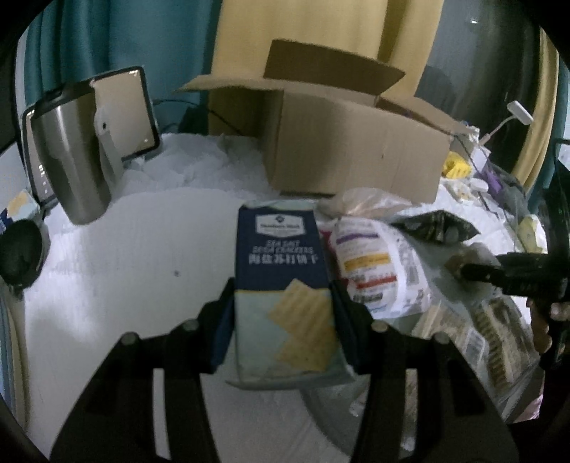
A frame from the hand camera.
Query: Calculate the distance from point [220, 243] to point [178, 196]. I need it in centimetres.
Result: approx 9.2 centimetres
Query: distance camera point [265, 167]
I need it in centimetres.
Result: 30.1 centimetres.
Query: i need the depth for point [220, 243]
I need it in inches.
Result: Close to 7.8 inches.
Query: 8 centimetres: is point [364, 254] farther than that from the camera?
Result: yep
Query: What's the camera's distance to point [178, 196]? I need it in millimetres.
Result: 236 millimetres from the camera.
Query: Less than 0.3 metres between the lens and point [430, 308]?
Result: yep
